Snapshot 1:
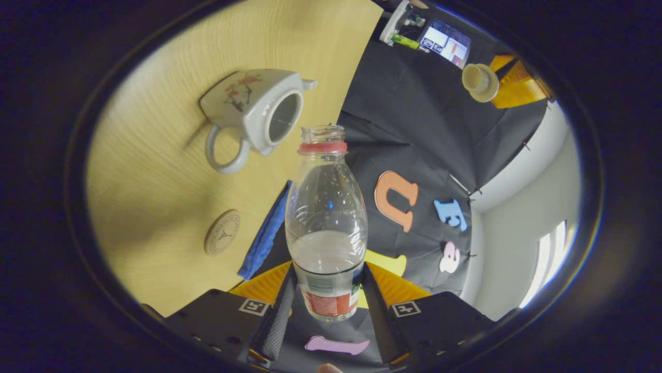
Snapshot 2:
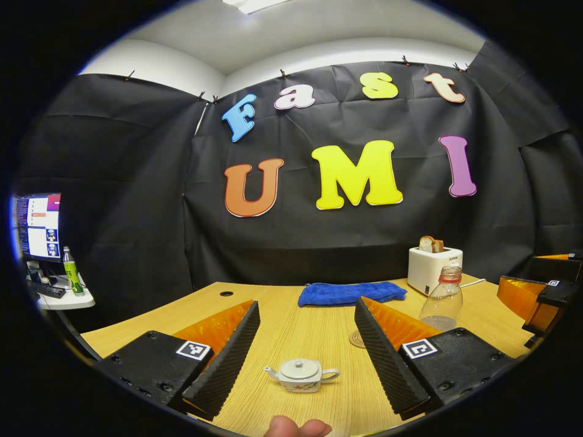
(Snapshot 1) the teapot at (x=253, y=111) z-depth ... 3.8 inches
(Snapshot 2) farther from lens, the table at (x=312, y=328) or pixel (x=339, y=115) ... pixel (x=339, y=115)
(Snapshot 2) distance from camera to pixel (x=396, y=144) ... 25.0 inches
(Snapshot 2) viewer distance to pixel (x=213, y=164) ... 36.4 inches
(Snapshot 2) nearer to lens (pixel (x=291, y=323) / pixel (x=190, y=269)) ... pixel (x=291, y=323)
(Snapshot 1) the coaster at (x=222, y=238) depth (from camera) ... 11.3 inches
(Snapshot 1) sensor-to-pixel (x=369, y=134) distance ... 43.4 inches
